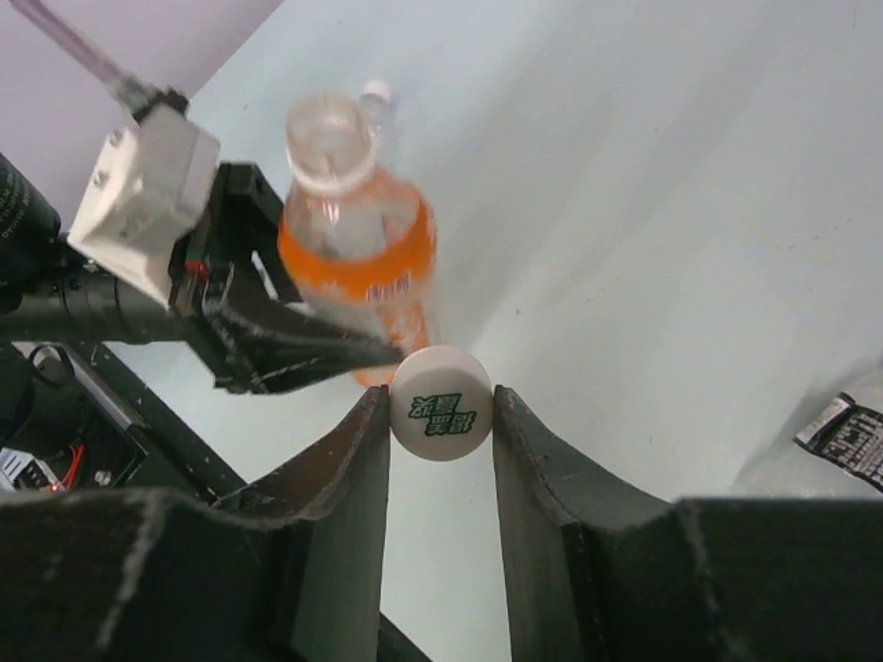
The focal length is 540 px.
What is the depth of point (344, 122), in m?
0.180
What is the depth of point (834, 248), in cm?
39.8
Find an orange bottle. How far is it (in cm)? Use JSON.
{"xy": [356, 233], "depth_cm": 20.7}
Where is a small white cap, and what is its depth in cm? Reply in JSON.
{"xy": [378, 88], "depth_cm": 56.3}
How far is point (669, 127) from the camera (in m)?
0.484
